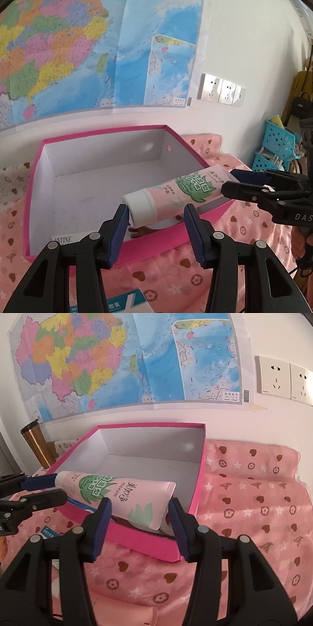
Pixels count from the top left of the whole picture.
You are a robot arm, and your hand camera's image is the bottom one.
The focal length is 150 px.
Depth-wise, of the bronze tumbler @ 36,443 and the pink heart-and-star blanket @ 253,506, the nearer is the pink heart-and-star blanket.
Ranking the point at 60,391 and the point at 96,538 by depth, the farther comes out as the point at 60,391.
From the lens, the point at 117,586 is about 17.0 cm away.
